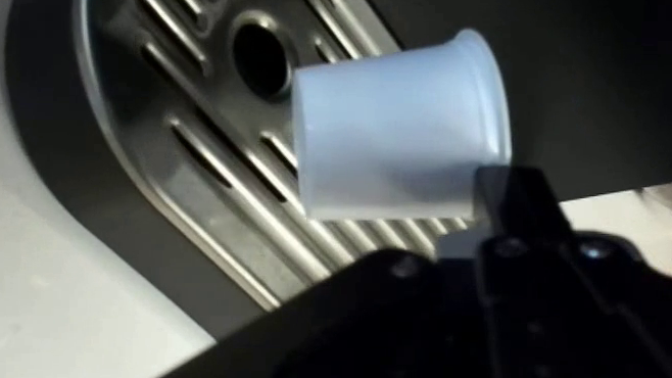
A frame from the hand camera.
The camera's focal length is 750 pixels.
Imagine showing someone this image flipped left-to-right; which object would they see farther right, the coffeemaker or the coffee pod?
the coffeemaker
In the horizontal range covered by the coffee pod and the coffeemaker, is the coffee pod at the right or left end?
right
